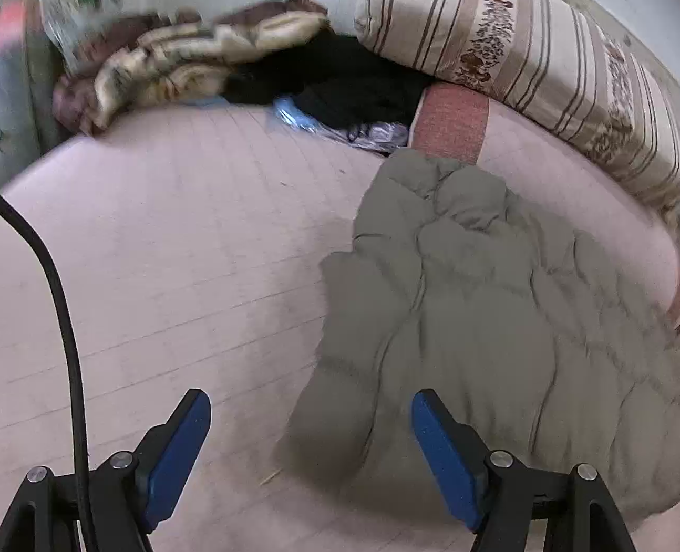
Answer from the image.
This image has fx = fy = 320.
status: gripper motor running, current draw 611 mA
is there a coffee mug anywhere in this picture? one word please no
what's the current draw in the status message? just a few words 611 mA
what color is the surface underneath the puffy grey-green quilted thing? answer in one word pink
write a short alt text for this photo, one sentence a robot gripper with two blue-padded fingers reaches toward a puffy quilted item on a bed.
Next, the distance between the point at x=216, y=342 and the pale pink quilted bed cover seen at x=166, y=271. Approx. 8.5cm.
Estimate the distance between the camera and the pale pink quilted bed cover seen at x=166, y=271. Approx. 24.7cm.
How far back from the lens is the point at x=87, y=281? Approx. 21.3cm.
